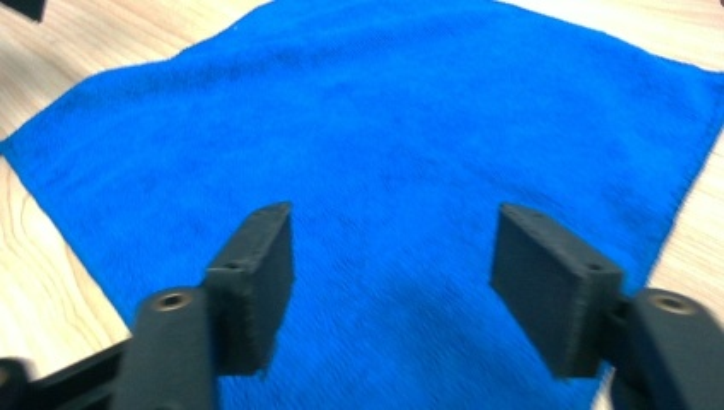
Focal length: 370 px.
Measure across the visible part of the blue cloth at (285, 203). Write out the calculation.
True span ≈ 29.5 cm
Edges: (39, 202), (678, 205)
Apparent span = √((678 - 39)² + (205 - 202)²) = 639 px
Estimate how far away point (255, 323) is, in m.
0.069
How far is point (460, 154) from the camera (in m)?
0.182
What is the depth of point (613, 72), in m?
0.211
